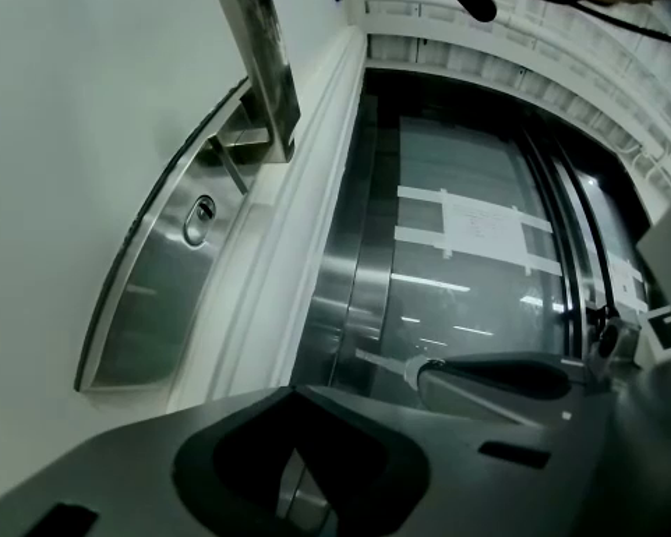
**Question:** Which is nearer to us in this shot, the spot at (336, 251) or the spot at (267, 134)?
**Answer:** The closer one is the spot at (267, 134).

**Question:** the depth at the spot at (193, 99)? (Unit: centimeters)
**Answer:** It's roughly 10.9 cm from the lens.

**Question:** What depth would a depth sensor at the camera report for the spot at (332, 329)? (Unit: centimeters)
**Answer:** Close to 49.5 cm.

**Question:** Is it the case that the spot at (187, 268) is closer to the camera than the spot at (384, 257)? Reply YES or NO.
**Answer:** YES

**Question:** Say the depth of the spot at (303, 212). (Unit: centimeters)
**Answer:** Its depth is about 26.0 cm.

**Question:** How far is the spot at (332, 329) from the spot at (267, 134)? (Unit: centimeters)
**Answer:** approx 43.7 cm

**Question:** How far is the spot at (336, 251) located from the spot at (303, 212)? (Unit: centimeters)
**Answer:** I get 30.5 cm.

